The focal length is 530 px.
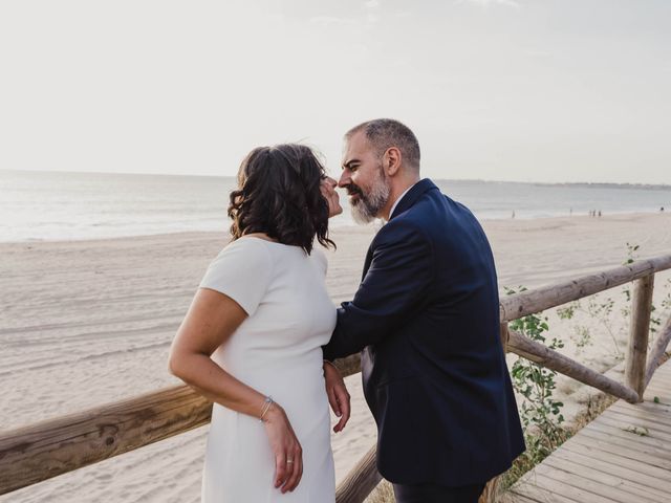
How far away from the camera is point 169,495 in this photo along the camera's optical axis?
5082 millimetres

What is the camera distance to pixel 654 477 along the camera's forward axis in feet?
12.0

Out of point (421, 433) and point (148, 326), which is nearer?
point (421, 433)

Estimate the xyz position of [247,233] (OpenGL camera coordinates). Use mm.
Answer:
(-258, 54, -1575)

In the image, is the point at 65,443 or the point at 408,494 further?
the point at 408,494

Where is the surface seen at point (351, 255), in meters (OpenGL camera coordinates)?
(0.63, -0.14, -20.64)

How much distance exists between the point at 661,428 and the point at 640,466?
834mm

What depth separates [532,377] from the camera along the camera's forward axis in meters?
4.79

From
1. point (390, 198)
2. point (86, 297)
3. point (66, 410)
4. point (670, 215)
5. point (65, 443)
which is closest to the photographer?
point (65, 443)

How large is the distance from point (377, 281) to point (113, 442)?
0.88 m

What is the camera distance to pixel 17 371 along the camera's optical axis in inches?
326

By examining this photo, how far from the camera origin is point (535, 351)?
3.52m

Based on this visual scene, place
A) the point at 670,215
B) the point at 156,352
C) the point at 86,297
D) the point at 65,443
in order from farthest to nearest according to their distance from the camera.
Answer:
the point at 670,215 > the point at 86,297 > the point at 156,352 > the point at 65,443

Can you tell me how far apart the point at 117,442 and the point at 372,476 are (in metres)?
1.32

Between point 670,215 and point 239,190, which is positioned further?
point 670,215

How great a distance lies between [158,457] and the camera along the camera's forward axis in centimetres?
579

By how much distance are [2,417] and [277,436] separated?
694cm

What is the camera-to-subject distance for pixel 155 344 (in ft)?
31.8

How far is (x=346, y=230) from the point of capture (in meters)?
33.1

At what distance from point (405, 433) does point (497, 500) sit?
2.01 m

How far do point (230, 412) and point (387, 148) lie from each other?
115cm

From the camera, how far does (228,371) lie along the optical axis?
1507 millimetres

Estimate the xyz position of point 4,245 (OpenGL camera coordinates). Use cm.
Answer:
(-1364, 24, -2202)
